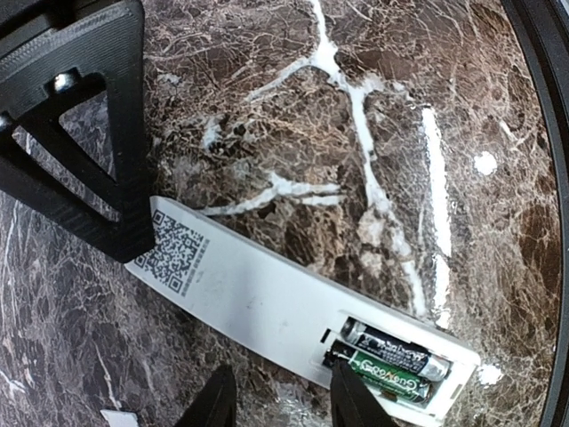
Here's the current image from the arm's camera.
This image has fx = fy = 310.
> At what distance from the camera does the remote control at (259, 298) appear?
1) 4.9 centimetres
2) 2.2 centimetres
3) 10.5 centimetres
3
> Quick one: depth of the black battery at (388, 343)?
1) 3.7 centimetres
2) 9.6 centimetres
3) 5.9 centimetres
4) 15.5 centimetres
2
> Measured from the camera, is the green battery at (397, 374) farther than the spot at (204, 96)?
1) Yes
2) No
2
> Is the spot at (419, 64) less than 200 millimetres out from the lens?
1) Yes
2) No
1
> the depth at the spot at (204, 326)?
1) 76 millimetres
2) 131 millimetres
2
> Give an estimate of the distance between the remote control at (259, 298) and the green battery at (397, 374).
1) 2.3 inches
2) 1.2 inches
1
